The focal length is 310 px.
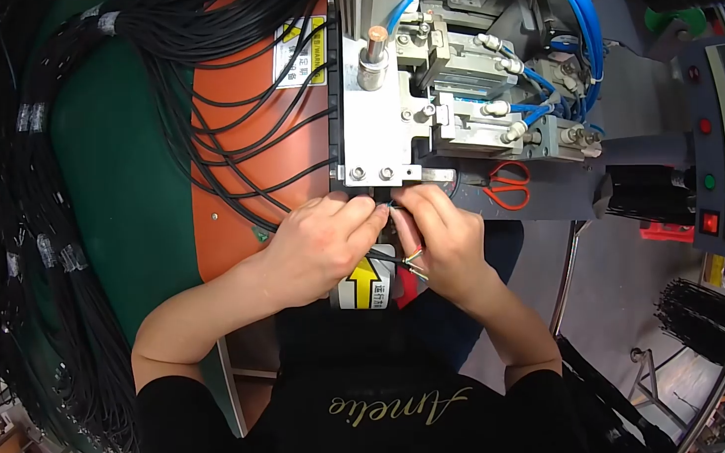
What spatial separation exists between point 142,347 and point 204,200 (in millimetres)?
179

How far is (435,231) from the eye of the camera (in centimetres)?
24.6

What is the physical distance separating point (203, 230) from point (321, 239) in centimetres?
15.7

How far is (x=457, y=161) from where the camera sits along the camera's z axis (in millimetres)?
412

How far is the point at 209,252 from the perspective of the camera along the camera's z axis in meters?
0.298

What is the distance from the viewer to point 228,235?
0.973 ft

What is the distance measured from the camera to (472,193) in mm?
422

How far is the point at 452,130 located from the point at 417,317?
32.7 cm

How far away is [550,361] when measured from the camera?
0.973ft

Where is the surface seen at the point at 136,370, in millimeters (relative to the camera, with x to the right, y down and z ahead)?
(-240, 156, 233)

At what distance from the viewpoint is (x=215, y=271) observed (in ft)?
0.986

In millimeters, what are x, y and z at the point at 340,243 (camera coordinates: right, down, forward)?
(-17, 13, 226)

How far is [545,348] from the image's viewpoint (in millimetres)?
297

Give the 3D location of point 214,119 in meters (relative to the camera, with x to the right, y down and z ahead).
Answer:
(-0.151, -0.111, 0.274)

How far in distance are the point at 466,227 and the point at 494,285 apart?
76mm

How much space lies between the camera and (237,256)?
29.9 centimetres
